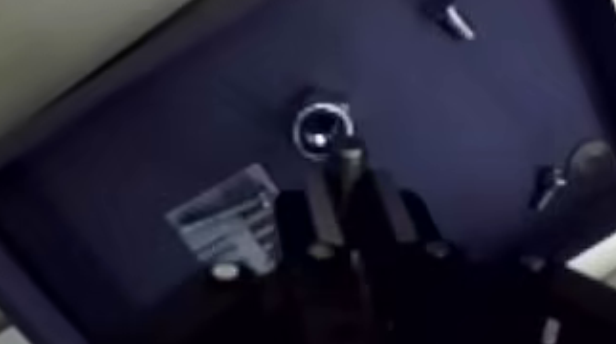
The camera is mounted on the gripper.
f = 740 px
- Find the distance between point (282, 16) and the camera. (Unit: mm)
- 211 millimetres
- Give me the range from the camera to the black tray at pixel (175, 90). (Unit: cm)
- 21.8 centimetres
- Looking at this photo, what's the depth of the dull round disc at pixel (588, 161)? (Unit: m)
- 0.242 metres
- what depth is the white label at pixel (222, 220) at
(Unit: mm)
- 239 millimetres
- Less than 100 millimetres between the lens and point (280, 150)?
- no
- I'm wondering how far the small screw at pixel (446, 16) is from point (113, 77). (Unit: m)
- 0.098 metres
